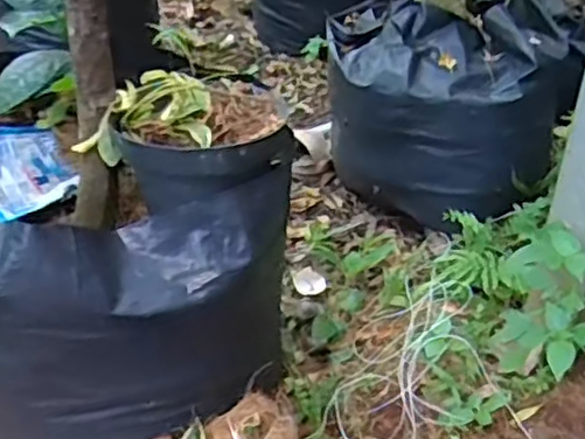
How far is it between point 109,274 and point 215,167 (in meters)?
0.12

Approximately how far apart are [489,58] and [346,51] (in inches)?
7.84

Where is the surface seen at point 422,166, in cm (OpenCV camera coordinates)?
(17.7, -7.2, 100.2)

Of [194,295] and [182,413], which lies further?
[182,413]

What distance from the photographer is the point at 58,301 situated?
1.881 ft

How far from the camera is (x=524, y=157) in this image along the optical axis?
3.240 ft

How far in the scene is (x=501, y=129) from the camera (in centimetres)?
96.6

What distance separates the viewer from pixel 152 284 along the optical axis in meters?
0.61

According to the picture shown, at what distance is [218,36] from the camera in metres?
1.51

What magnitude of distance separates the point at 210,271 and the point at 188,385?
0.12 metres

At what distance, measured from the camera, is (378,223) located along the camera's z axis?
3.518 ft

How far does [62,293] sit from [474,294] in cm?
52.0

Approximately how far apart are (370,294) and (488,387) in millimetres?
213

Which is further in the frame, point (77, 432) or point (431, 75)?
point (431, 75)

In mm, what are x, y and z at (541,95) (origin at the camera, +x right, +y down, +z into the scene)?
(328, -163, 966)

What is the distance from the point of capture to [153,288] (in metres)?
0.60

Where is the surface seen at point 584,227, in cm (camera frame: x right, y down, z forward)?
(30.9, 0.8, 76.5)

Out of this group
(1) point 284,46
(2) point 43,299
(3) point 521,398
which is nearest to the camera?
(2) point 43,299

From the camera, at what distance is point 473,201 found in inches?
39.72

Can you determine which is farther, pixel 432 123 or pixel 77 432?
pixel 432 123

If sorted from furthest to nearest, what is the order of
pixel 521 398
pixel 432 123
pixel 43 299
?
1. pixel 432 123
2. pixel 521 398
3. pixel 43 299

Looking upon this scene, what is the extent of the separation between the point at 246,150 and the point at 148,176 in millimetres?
86

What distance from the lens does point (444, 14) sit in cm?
101.7
